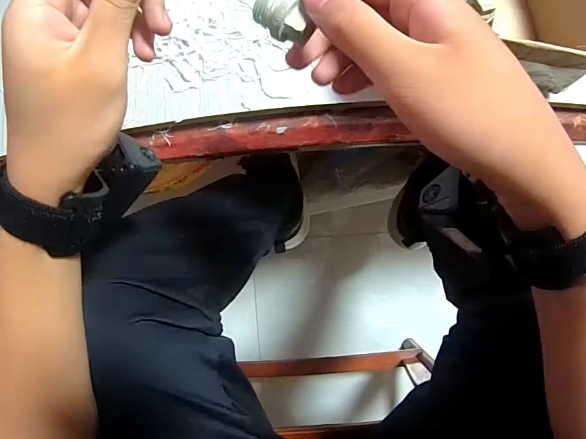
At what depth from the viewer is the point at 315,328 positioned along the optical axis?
0.962 metres

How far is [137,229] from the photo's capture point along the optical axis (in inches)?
12.14

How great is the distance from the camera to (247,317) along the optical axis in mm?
933

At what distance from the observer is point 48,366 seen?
0.175 metres

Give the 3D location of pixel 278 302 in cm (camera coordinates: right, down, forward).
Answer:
(-3.4, 19.5, 95.9)

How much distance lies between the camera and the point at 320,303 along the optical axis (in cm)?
96.2

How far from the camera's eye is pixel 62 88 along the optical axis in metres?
0.135

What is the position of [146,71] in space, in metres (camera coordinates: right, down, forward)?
(-0.127, -0.132, 0.330)

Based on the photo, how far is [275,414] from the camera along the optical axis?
0.924 meters

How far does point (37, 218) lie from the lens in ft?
0.529

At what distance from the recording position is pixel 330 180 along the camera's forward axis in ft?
2.295

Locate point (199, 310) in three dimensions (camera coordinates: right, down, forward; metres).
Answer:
(-0.073, 0.071, 0.310)
